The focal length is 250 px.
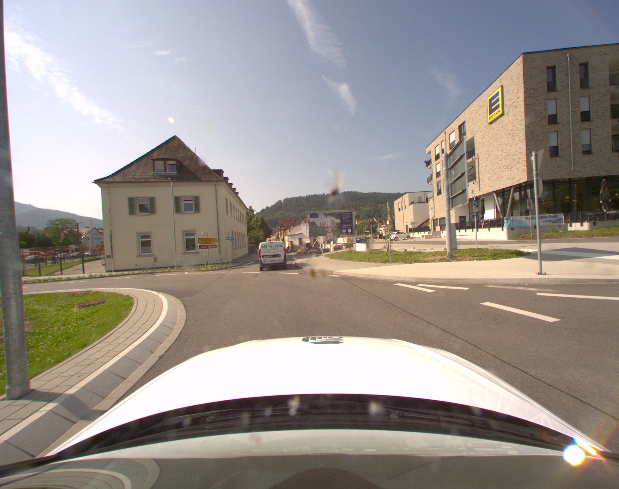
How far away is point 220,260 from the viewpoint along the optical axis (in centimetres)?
2658

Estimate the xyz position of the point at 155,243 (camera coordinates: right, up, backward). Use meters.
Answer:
(-15.37, 0.07, -25.73)

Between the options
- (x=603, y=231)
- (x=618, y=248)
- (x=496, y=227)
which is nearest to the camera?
(x=618, y=248)

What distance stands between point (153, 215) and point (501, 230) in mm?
33733

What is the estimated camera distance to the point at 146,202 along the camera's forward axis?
25.7 m

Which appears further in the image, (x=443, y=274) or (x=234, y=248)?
(x=234, y=248)

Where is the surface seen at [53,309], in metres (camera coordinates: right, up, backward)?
(-7.21, -1.80, -7.38)

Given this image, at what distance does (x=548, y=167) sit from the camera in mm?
23072

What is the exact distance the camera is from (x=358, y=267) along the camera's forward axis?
12496 mm

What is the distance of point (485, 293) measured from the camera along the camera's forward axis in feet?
20.5

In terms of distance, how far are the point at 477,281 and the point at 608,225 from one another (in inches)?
878

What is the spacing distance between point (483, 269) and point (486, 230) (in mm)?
20053

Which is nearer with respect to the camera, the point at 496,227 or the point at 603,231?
the point at 603,231

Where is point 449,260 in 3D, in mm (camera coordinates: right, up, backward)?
(7078, -798, -12433)

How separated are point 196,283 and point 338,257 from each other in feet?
34.0

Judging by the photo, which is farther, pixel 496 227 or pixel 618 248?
pixel 496 227

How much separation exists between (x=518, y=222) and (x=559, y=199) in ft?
26.3

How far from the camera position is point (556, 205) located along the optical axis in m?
24.7

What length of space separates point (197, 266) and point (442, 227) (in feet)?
105

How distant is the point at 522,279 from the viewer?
725 centimetres

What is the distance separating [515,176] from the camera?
2490 cm

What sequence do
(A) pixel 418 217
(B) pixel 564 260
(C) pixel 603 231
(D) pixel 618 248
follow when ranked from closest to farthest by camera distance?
(B) pixel 564 260
(D) pixel 618 248
(C) pixel 603 231
(A) pixel 418 217

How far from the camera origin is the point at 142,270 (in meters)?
22.0
